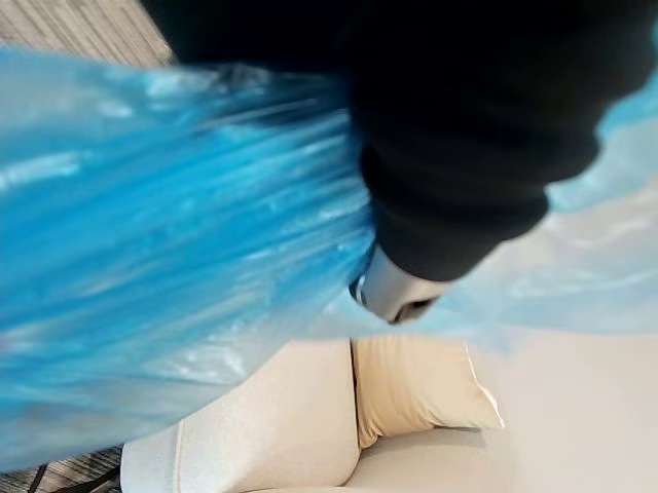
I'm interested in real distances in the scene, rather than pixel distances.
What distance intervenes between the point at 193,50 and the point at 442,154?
62 millimetres

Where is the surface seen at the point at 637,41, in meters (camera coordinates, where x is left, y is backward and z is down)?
(-0.055, -0.056, -0.040)

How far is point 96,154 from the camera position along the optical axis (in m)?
0.101

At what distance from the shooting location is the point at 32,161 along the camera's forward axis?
0.089 meters

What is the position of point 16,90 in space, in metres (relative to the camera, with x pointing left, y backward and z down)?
(0.083, -0.077, -0.042)

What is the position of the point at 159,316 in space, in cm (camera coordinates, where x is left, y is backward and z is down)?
(7.9, -13.7, 2.8)

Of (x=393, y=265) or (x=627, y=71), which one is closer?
(x=627, y=71)

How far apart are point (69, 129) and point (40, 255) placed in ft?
0.144

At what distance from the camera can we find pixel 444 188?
0.270 ft

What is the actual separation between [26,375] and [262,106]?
0.132 meters

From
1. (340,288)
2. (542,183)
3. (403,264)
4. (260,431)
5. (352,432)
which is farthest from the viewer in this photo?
(352,432)

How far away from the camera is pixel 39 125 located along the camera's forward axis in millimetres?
91

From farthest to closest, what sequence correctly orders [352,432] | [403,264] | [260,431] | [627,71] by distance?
[352,432], [260,431], [403,264], [627,71]

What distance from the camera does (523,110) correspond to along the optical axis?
6.4cm

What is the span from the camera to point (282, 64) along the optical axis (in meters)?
0.076

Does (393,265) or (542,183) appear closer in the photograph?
(542,183)

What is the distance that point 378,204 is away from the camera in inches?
3.75

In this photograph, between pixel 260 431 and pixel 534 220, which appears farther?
pixel 260 431

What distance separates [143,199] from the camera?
0.363ft

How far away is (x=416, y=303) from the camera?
5.28 inches

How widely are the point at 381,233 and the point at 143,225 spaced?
0.087 metres

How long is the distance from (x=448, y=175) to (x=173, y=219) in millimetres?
97

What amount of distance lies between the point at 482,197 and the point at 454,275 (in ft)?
0.127
